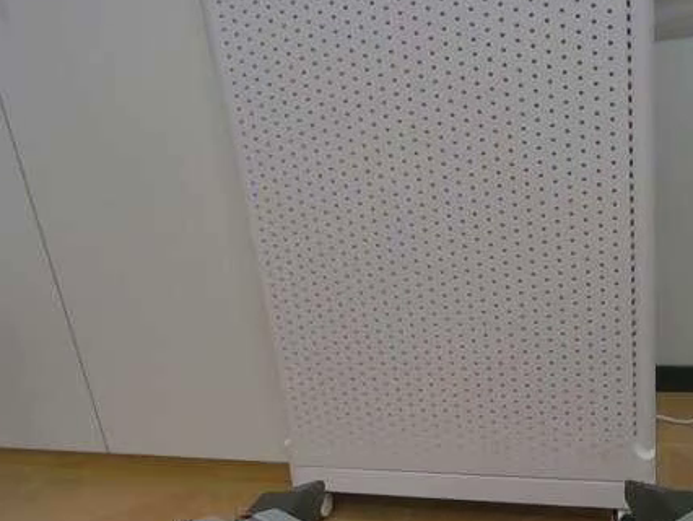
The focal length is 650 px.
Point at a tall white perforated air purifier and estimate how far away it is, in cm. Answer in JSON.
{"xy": [425, 205], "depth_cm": 83.2}
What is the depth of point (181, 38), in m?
0.897
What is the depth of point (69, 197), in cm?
104.4
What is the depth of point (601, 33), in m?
0.709
